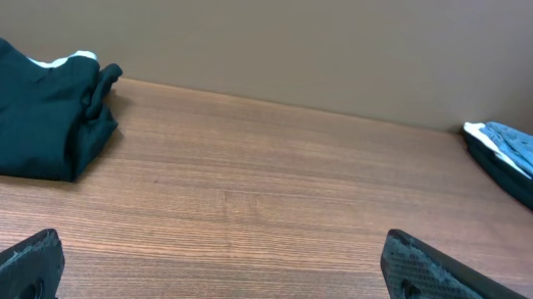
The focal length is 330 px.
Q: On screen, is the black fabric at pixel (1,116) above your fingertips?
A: yes
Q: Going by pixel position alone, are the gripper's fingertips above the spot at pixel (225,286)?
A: yes
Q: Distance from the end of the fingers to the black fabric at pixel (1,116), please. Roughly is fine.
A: roughly 35cm
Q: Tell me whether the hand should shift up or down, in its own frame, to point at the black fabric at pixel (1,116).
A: down
